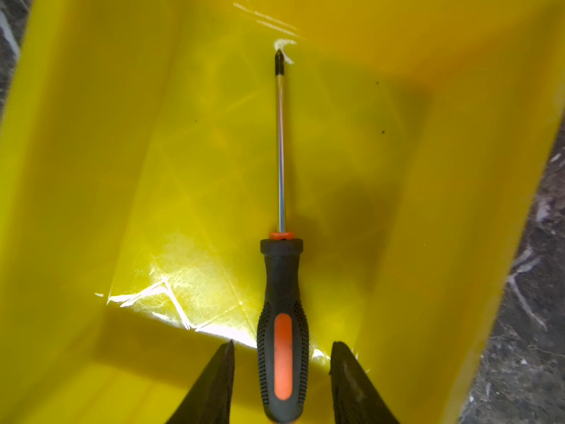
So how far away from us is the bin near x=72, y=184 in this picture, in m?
0.091 m
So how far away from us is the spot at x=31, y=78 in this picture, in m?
0.072 m
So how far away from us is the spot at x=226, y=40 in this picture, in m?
0.138 m
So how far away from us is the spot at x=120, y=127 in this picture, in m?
0.108 m
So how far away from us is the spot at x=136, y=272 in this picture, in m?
0.144 m
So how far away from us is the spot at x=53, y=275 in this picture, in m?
0.095 m
